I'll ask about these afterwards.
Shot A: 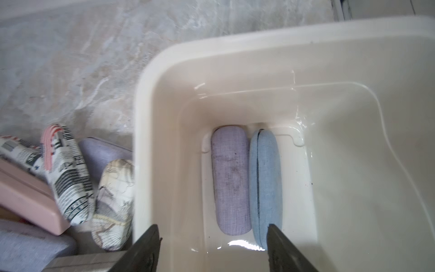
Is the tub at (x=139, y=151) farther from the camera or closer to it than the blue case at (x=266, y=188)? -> Closer.
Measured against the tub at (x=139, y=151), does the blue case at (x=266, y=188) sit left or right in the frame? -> Right.
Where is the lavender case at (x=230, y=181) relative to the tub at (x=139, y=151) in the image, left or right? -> Right.
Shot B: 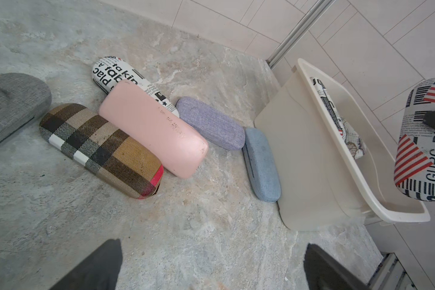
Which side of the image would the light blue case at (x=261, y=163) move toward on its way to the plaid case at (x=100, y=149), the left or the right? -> Left.
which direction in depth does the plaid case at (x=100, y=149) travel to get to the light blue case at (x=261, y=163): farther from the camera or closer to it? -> Farther.
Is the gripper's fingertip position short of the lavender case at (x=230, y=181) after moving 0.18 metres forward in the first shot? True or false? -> False.
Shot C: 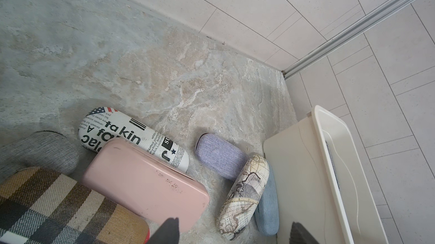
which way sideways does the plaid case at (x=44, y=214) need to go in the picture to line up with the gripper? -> Right.
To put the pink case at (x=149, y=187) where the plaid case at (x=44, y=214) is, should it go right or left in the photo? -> Left.
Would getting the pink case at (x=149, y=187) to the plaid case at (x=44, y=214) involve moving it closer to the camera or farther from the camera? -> Closer.
